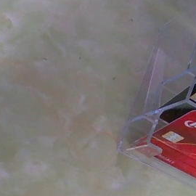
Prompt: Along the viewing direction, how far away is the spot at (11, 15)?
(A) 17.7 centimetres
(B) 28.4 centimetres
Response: (A) 17.7 centimetres

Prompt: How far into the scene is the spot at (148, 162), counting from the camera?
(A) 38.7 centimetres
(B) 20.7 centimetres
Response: (B) 20.7 centimetres

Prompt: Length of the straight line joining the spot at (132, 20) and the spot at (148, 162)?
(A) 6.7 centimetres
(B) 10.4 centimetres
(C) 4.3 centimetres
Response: (B) 10.4 centimetres

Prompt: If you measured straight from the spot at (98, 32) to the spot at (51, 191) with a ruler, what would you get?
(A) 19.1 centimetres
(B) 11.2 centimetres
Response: (B) 11.2 centimetres

